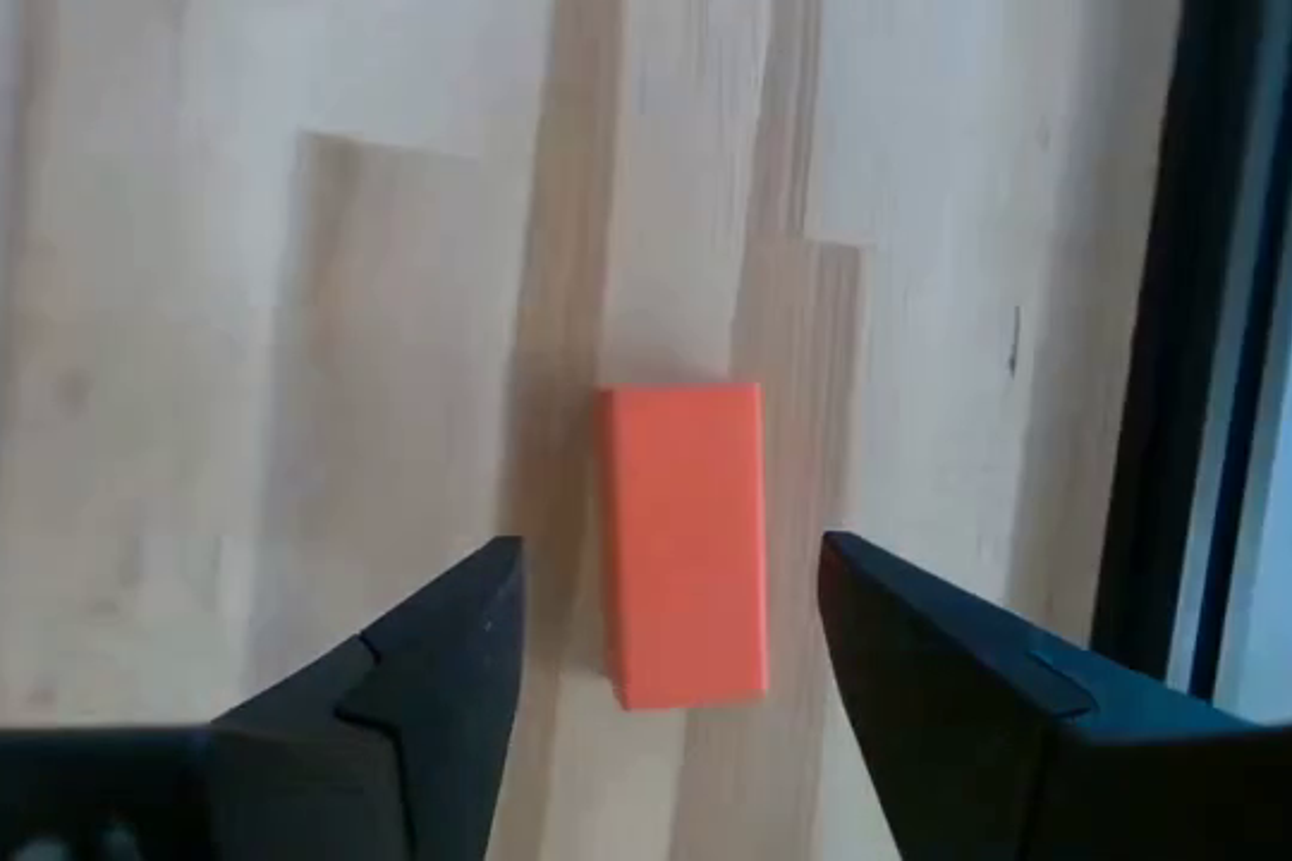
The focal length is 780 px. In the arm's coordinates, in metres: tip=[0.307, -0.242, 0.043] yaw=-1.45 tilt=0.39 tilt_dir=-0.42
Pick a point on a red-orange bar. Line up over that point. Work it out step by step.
Red-orange bar: at (680, 431)
Spot straight below the gripper: (627, 529)
Offset right in the image ~ 0.010 m
Offset up in the image ~ 0.018 m
Image right, in the arm's axes = (cos(yaw), sin(yaw)) = (cos(-1.45), sin(-1.45)) = (0.121, -0.993)
Image up, in the arm's axes = (-sin(yaw), cos(yaw)) = (0.993, 0.121)
Move = offset right * image right + offset up * image up = 0.010 * (0.121, -0.993) + 0.018 * (0.993, 0.121) = (0.019, -0.008) m
New position = tip + move = (0.307, -0.242) + (0.019, -0.008) = (0.326, -0.250) m
Distance to move = sqrt(0.019**2 + (-0.008)**2) = 0.021 m
Lined up to begin with (within 0.02 m)? 0.021 >= 0.02, so no
